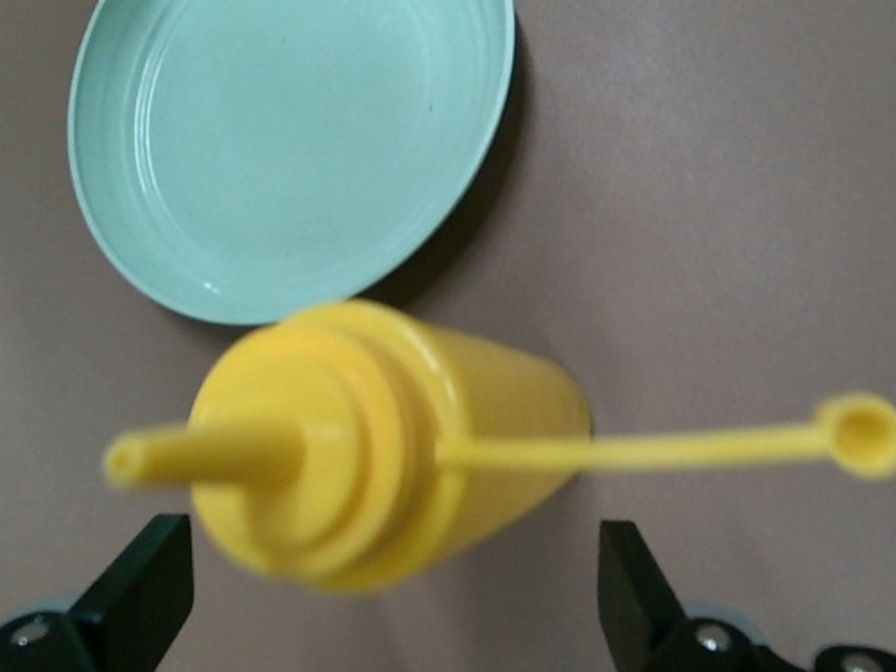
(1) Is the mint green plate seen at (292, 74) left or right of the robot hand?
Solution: Left
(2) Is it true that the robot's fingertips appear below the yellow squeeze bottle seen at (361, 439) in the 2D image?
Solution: Yes
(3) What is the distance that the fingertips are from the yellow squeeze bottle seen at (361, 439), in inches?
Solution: 2.7 inches
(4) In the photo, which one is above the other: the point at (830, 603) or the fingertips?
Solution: The fingertips
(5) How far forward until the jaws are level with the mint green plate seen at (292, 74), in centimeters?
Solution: 14.3 centimeters
